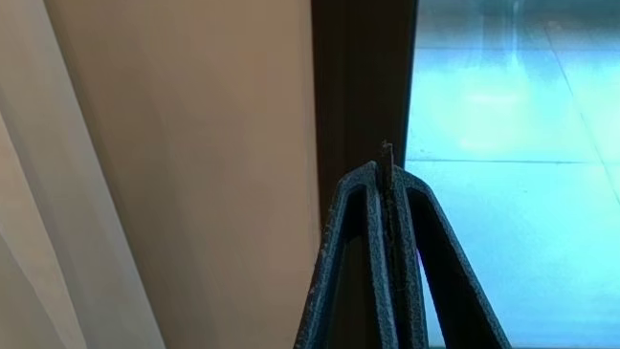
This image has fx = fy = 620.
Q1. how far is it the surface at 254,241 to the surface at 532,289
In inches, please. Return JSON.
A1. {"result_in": 20.2}

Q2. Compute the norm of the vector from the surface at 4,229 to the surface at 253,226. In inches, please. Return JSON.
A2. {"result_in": 10.4}

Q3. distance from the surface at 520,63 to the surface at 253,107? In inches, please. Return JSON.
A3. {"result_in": 12.8}

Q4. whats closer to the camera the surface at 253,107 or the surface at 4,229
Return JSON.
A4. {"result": "surface at 4,229"}

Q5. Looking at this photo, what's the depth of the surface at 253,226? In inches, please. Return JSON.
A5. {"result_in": 26.7}

